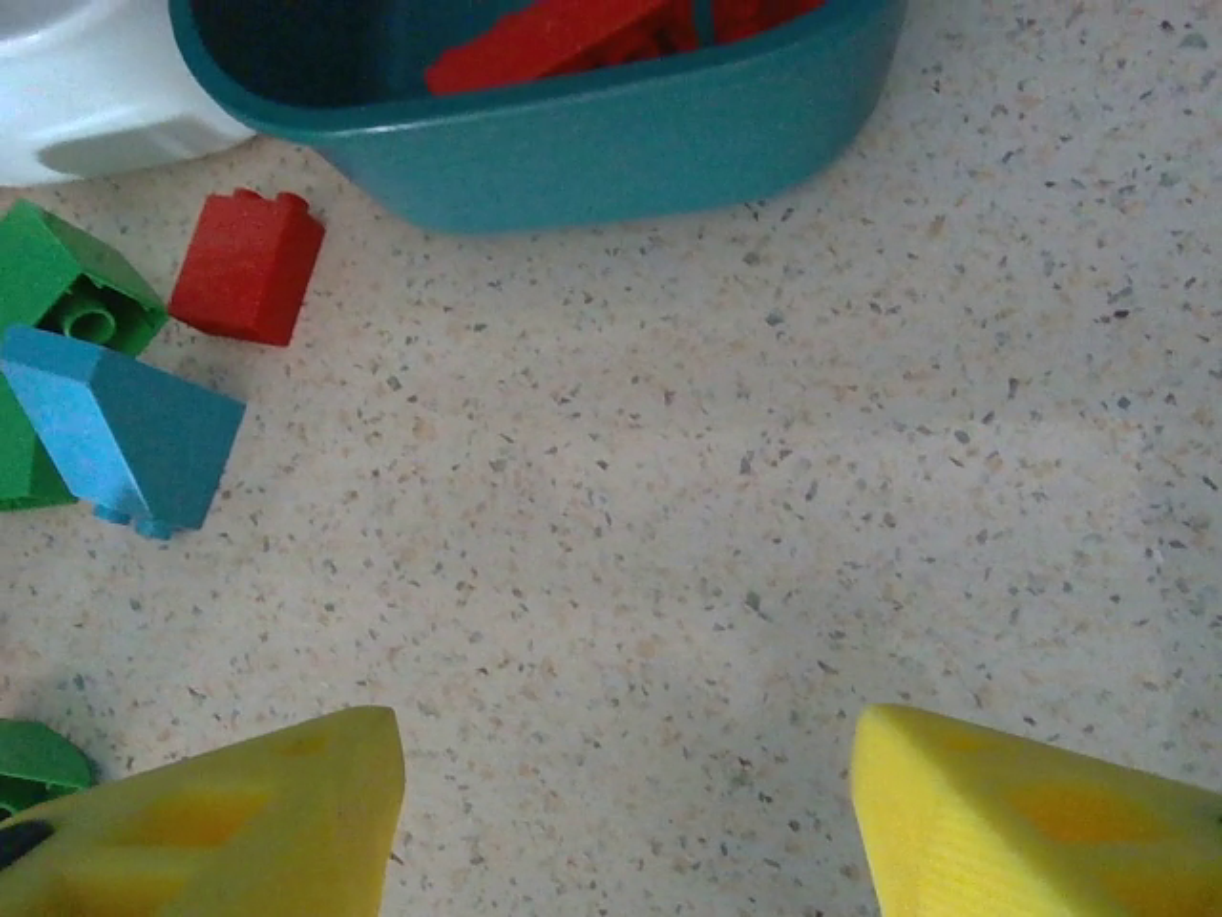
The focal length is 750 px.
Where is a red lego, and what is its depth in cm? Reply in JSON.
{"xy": [249, 266], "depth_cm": 20.7}
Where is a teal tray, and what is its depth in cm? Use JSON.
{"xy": [707, 128], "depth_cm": 14.5}
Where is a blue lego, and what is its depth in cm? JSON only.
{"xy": [138, 440], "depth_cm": 18.5}
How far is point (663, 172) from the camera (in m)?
0.162
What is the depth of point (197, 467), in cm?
20.4
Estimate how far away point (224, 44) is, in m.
0.160
